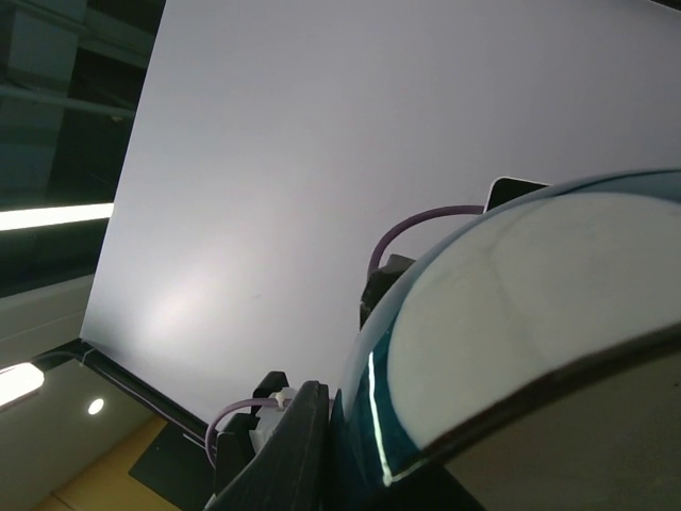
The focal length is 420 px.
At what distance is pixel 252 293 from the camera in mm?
808

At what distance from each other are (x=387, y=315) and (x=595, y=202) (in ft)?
0.145

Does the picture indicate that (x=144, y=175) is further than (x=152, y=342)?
No

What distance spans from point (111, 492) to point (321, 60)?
11.468 feet

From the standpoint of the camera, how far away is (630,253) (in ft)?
0.211

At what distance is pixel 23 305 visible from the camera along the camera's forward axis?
78.05 inches

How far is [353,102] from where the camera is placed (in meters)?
0.678

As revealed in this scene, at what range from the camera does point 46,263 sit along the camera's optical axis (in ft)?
7.842

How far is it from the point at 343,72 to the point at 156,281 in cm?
56.4

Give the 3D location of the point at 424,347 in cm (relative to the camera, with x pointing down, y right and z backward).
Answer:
(1.6, 1.5, -7.2)

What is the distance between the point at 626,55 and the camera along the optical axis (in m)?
0.558

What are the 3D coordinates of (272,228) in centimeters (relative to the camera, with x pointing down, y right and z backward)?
(-5.0, -12.1, -76.7)

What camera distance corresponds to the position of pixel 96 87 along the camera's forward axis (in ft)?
7.606

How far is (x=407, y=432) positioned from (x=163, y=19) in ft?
2.929

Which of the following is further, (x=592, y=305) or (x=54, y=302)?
(x=54, y=302)

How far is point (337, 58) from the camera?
2.201 ft

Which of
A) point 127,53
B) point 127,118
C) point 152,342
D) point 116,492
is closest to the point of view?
point 152,342
